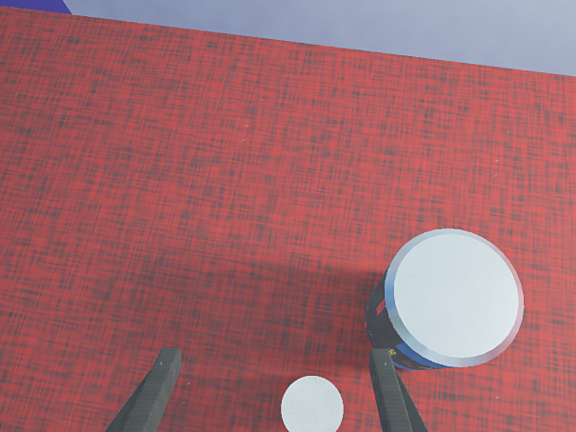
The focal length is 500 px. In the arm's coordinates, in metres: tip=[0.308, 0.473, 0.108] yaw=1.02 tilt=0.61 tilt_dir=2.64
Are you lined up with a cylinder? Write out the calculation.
Cylinder: pixel (311, 405)
Where the gripper would land if lowered vertically: (295, 366)
Offset right in the picture ~ 0.012 m
Offset up in the picture ~ -0.021 m
Picture right, in the arm's axes = (cos(yaw), sin(yaw)) = (cos(1.02), sin(1.02)) = (0.523, 0.852)
Picture up, in the arm's axes = (-sin(yaw), cos(yaw)) = (-0.852, 0.523)
Move = offset right * picture right + offset up * picture up = 0.012 * (0.523, 0.852) + (-0.021) * (-0.852, 0.523) = (0.024, -0.001) m
Goal = tip + move = (0.308, 0.473) + (0.024, -0.001) = (0.332, 0.472) m
Distance to move = sqrt(0.024**2 + (-0.001)**2) = 0.024 m
Lined up (within 0.02 m)? 0.024 >= 0.02, so no
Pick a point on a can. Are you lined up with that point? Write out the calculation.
Can: pixel (446, 303)
Where the gripper would land if lowered vertically: (295, 366)
Offset right in the picture ~ 0.075 m
Offset up in the picture ~ 0.026 m
Picture right, in the arm's axes = (cos(yaw), sin(yaw)) = (cos(1.02), sin(1.02)) = (0.523, 0.852)
Picture up, in the arm's axes = (-sin(yaw), cos(yaw)) = (-0.852, 0.523)
Move = offset right * picture right + offset up * picture up = 0.075 * (0.523, 0.852) + 0.026 * (-0.852, 0.523) = (0.017, 0.077) m
Goal = tip + move = (0.308, 0.473) + (0.017, 0.077) = (0.325, 0.550) m
Distance to move = sqrt(0.017**2 + 0.077**2) = 0.079 m
Lined up (within 0.02 m)? 0.079 >= 0.02, so no
